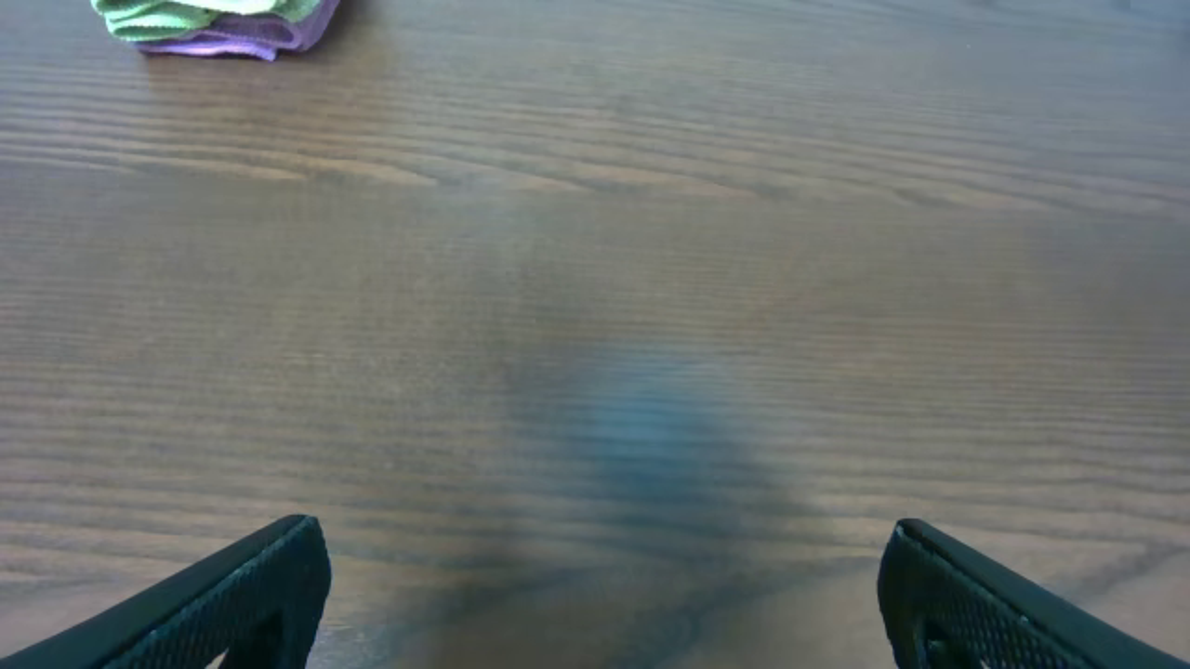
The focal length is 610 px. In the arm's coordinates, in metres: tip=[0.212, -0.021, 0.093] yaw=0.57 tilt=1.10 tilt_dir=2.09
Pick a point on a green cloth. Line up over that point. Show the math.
Green cloth: pixel (162, 26)
Spot straight below the gripper: (559, 658)
Gap right in the image ≈ -0.224 m
Gap up in the image ≈ 0.284 m
Image right, in the arm's axes = (cos(yaw), sin(yaw)) = (cos(0.57), sin(0.57)) = (0.842, 0.540)
Image up, in the arm's axes = (-sin(yaw), cos(yaw)) = (-0.540, 0.842)
Move = gap right × image right + gap up × image up = -0.224 × (0.842, 0.540) + 0.284 × (-0.540, 0.842) = (-0.342, 0.118) m
New position = tip + move = (0.212, -0.021) + (-0.342, 0.118) = (-0.130, 0.097) m
Distance to move = √((-0.342)² + 0.118²) = 0.362 m
Lined up before moving (within 0.02 m)? 0.362 ≥ 0.02, so no
